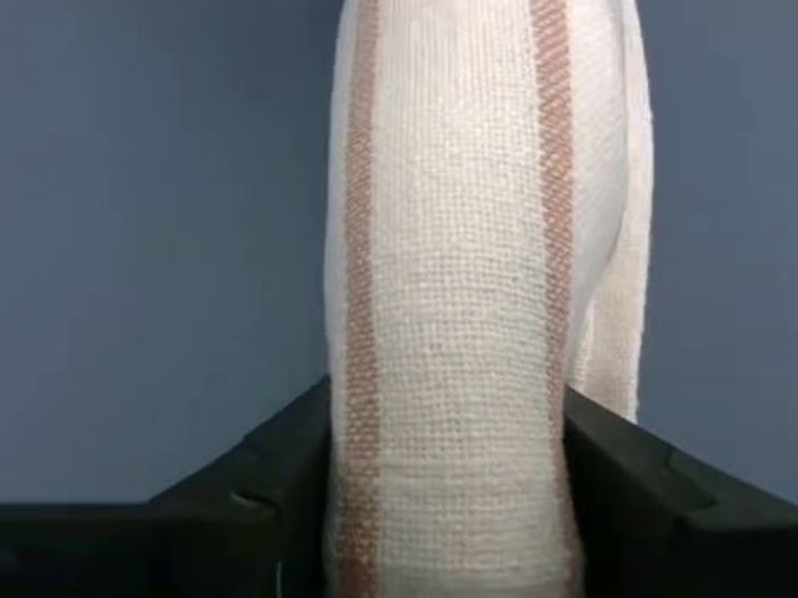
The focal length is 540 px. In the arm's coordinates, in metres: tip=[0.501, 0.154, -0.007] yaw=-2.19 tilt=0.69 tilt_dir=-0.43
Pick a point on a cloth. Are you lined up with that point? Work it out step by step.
Cloth: pixel (485, 237)
Where the gripper would land if it went straight down: (443, 392)
Gap right in the image ≈ 0.008 m
Gap up in the image ≈ 0.018 m
Image right, in the arm's axes = (cos(yaw), sin(yaw)) = (cos(-2.19), sin(-2.19)) = (-0.580, -0.814)
Image up, in the arm's axes = (-sin(yaw), cos(yaw)) = (0.814, -0.580)
Move = gap right × image right + gap up × image up = 0.008 × (-0.580, -0.814) + 0.018 × (0.814, -0.580) = (0.010, -0.017) m
New position = tip + move = (0.501, 0.154) + (0.010, -0.017) = (0.511, 0.137) m
Length of the move = √(0.010² + (-0.017)²) = 0.01972 m
Lined up (within 0.02 m)? 0.01972 < 0.02, so yes
